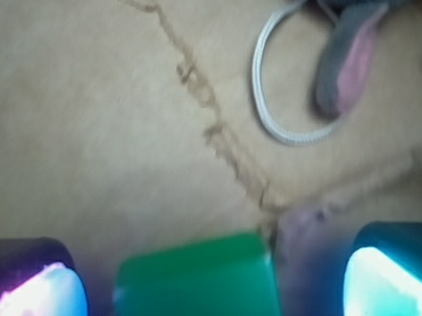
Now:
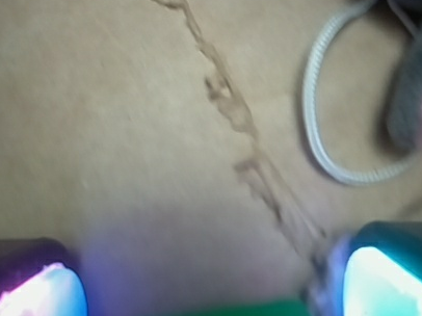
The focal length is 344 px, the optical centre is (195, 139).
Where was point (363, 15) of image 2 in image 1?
[298, 10]
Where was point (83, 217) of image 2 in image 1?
[87, 178]
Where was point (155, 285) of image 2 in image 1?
[146, 226]
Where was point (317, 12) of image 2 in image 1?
[262, 10]
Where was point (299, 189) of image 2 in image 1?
[252, 148]
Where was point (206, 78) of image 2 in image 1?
[177, 66]
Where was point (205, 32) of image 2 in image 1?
[175, 30]
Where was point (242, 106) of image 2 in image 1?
[207, 87]
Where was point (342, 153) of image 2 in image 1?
[284, 119]
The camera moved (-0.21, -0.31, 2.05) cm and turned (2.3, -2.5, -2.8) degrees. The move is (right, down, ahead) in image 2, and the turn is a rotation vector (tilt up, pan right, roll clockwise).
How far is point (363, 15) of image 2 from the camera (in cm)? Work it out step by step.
Same point in image 1: (298, 10)
Lens distortion: too large to triangulate
Depth ≈ 7.0 cm
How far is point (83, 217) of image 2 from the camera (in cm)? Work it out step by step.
Same point in image 1: (87, 178)
Lens distortion: small
With the camera's turn undone = (87, 178) rotated by (-2.3, 2.5, 2.8) degrees = (101, 187)
Disparity in y = 187 - 217 = -30 px
Pixels from centre = 187 - 139 = 48 px
Depth = (focal length × move down - pixels from centre × move ahead) / disparity = (344 × (-0.31) - 48 × 2.05) / (-30) = (-106.64 - 98.4) / (-30) = -205.04 / (-30) = 6.8 cm
